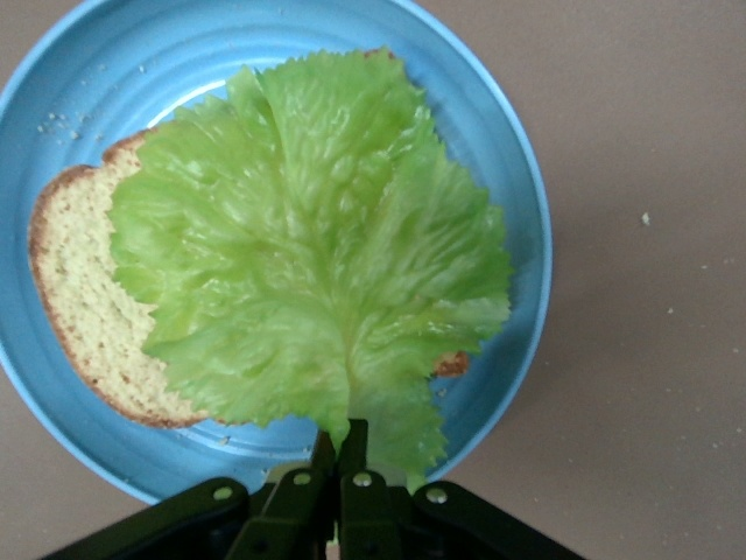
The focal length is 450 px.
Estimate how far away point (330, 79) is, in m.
0.141
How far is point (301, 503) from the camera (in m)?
0.108
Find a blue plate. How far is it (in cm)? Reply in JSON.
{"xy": [514, 175], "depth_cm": 15.4}
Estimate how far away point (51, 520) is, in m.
0.203
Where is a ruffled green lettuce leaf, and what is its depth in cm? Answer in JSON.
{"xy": [316, 257], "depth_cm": 14.2}
